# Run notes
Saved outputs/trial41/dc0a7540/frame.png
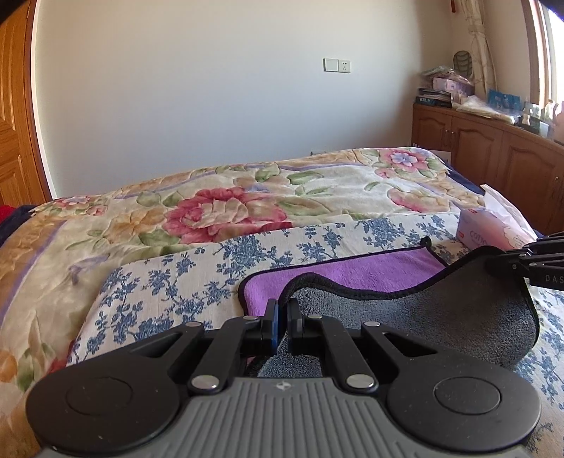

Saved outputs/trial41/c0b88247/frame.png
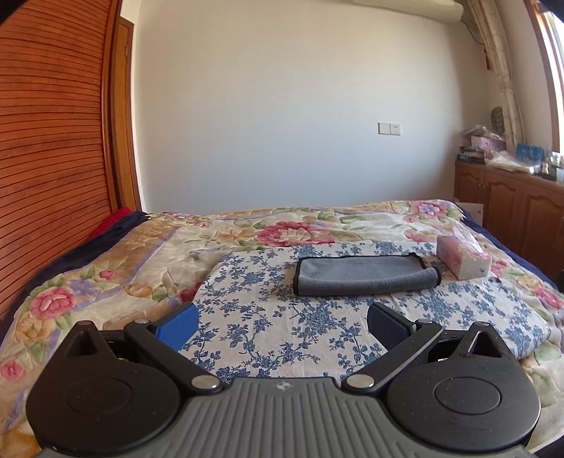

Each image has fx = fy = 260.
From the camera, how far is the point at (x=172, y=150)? 68.5 inches
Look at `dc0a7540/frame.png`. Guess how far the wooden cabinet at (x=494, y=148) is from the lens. 36.7 inches
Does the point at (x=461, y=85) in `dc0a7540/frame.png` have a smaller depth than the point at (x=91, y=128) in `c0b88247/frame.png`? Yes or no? no
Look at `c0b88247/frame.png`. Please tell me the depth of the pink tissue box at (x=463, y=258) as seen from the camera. 18.3 inches
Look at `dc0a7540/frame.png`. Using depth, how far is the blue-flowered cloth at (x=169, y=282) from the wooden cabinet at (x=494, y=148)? 56.7 inches
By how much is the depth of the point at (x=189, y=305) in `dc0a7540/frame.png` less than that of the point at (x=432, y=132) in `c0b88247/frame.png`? 52.1 inches
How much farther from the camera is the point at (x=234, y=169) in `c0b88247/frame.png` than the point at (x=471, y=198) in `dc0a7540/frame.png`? 47.8 inches
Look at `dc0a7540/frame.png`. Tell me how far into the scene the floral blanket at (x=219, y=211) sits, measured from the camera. 21.8 inches
